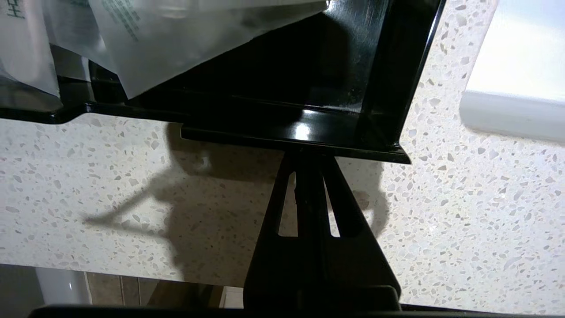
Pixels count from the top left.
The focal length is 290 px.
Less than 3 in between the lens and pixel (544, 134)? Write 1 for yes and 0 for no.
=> 0
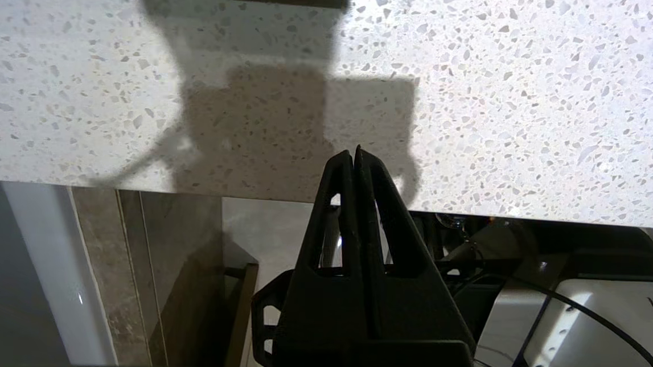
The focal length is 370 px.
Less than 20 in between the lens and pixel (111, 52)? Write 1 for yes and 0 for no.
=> 1
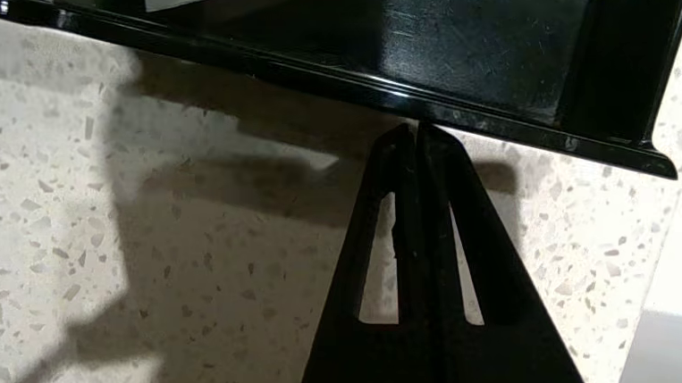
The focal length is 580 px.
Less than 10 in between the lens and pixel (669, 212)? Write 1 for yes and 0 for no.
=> 1
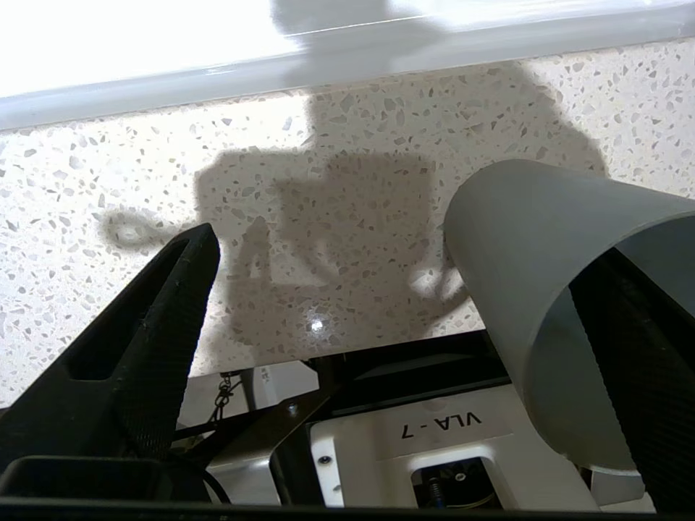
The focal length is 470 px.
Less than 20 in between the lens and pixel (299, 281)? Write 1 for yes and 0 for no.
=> 1
